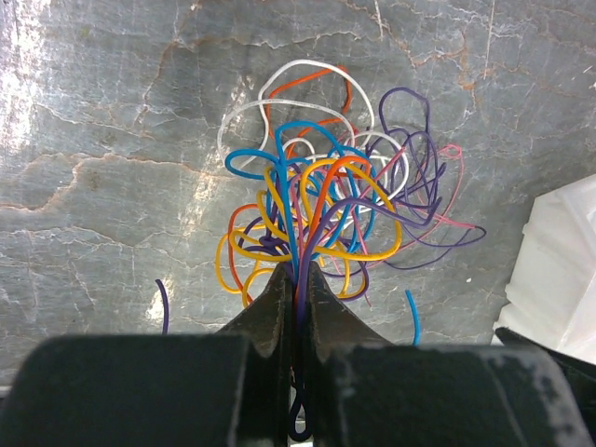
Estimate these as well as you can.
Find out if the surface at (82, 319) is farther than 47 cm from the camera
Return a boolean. false
